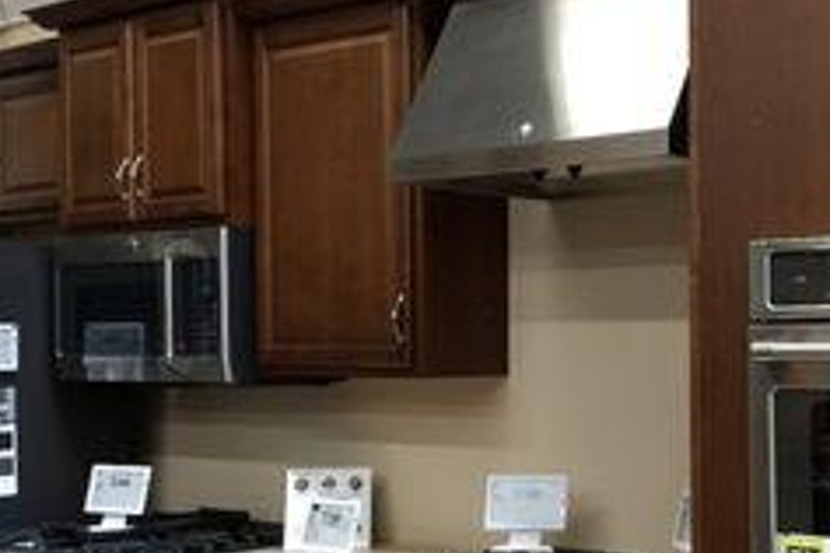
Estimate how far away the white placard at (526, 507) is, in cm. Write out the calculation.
Edge pixels: (482, 502), (570, 502)
Physical size ≈ 20.2 cm
Size in the image = 570 - 482 = 88 px
Focal length ≈ 1440 px
Distance from the camera = focal length * physical size / size in the image = 1440 * 20.2 / 88 = 330.5 cm
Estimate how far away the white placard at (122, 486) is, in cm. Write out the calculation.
Edge pixels: (86, 488), (151, 488)
Physical size ≈ 18.0 cm
Size in the image = 151 - 86 = 65 px
Distance from the camera = focal length * physical size / size in the image = 1440 * 18.0 / 65 = 398.8 cm
